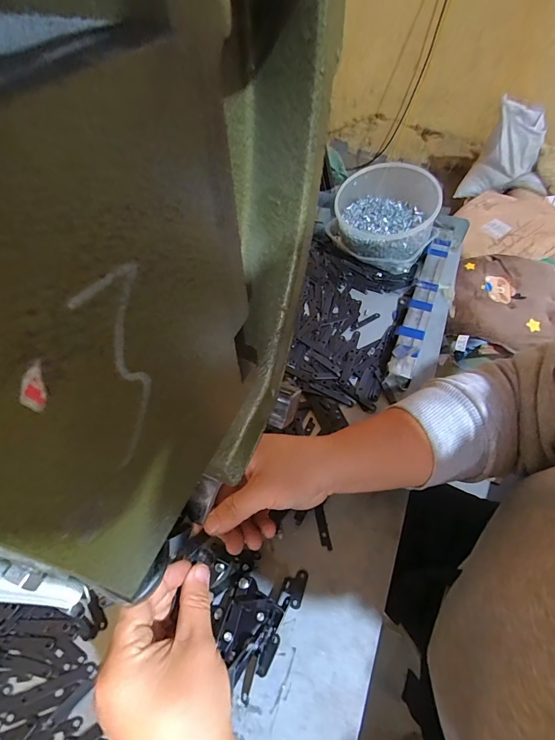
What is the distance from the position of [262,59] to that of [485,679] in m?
0.377

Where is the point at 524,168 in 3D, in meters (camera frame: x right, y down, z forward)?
(1.213, -0.989, 1.807)

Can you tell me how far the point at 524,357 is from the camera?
13.35 inches

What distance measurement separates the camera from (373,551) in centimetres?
33.2

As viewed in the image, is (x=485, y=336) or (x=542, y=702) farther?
(x=485, y=336)

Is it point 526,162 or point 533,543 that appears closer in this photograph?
point 533,543

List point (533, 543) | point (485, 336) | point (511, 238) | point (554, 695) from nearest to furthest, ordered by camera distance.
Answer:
point (554, 695) < point (533, 543) < point (485, 336) < point (511, 238)

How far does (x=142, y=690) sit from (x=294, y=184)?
0.264 metres

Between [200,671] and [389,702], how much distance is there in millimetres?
464

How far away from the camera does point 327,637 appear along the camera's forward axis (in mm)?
295

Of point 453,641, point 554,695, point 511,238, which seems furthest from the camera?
point 511,238

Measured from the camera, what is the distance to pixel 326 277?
560 mm

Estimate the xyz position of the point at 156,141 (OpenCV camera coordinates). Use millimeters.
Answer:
(-33, -62, 101)

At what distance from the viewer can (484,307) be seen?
935 millimetres

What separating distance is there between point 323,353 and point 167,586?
300mm

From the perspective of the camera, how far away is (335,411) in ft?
1.376

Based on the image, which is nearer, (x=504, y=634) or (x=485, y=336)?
(x=504, y=634)

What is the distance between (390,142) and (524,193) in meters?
1.031

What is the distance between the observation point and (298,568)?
325 mm

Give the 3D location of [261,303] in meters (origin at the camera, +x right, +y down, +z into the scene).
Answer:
(-0.007, -0.031, 0.171)

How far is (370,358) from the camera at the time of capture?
463mm

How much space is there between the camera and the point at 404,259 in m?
0.560

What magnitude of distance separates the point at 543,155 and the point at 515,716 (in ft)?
7.433
